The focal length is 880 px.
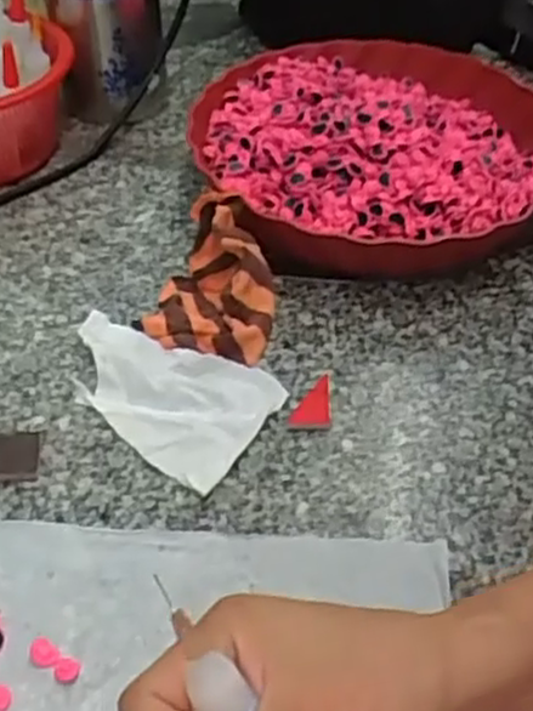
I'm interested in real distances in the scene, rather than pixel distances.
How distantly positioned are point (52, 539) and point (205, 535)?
0.232 feet

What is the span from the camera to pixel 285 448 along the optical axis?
0.455m

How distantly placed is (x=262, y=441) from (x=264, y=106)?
0.888 feet

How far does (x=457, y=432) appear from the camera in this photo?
462 millimetres

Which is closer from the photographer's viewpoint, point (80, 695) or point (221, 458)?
point (80, 695)

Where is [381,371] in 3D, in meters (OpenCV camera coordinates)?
(0.065, 0.009, 0.495)

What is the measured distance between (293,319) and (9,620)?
0.237m

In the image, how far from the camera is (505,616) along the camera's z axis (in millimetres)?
287

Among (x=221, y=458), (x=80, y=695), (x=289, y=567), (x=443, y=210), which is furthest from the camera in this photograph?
(x=443, y=210)

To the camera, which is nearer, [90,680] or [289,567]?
[90,680]

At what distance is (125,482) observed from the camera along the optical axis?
0.439 metres

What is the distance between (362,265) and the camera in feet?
1.718

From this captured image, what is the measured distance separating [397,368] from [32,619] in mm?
236

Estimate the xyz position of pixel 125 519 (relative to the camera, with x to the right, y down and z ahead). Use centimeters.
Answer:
(-6.7, 7.9, 42.1)

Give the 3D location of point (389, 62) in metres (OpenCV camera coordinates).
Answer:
(0.094, -0.223, 0.684)

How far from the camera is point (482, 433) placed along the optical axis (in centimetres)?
46.2

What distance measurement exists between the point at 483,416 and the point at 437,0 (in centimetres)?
37.8

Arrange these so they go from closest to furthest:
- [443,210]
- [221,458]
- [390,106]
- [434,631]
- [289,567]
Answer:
[434,631] → [289,567] → [221,458] → [443,210] → [390,106]

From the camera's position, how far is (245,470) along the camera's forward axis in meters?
0.443

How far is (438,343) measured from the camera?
0.514 metres

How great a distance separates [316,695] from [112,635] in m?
0.152

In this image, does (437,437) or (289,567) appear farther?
(437,437)

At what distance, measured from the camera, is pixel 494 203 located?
55.1 centimetres
